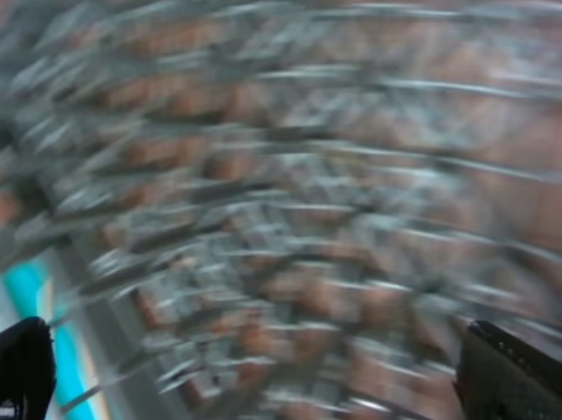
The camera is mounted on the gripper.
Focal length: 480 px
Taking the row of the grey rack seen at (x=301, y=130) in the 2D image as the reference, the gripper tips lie below it.
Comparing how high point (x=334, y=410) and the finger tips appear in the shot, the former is lower.
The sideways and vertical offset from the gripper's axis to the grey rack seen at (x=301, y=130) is 1.1 in right and 1.1 in down.
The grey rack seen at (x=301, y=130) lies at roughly 11.7 in from the camera.
